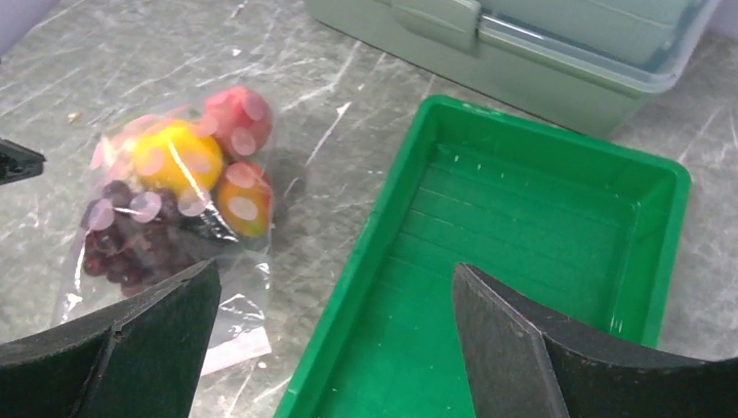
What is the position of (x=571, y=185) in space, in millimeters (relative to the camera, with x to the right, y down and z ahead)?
(206, -23, 461)

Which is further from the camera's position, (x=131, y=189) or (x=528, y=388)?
(x=131, y=189)

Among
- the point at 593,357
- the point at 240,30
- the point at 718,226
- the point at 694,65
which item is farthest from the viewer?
the point at 240,30

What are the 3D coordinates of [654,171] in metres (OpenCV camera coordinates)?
(0.255, -0.033, 0.405)

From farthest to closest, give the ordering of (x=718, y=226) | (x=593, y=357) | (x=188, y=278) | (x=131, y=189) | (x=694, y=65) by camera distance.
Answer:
(x=694, y=65), (x=718, y=226), (x=131, y=189), (x=188, y=278), (x=593, y=357)

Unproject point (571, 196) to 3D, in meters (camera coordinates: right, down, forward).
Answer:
(0.205, -0.013, 0.458)

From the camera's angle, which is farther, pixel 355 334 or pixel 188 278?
pixel 355 334

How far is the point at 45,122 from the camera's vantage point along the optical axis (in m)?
0.57

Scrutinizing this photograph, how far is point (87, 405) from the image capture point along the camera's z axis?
0.241 ft

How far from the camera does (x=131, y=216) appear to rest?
13.72 inches

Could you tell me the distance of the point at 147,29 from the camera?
619mm

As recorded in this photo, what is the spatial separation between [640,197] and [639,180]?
1.00 inches

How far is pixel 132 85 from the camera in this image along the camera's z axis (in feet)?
1.90

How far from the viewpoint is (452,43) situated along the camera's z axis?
1.485 feet

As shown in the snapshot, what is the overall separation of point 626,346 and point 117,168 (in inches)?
15.85

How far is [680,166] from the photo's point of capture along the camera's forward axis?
39.7cm

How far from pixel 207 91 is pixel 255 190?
9.53 inches

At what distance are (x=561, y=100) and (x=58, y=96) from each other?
62.6 cm

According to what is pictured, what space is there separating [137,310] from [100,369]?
0.77 inches

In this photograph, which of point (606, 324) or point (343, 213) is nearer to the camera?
point (606, 324)

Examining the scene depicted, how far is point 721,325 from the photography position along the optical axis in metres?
0.40

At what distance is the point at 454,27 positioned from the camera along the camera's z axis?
424mm

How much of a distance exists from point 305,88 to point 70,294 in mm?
343
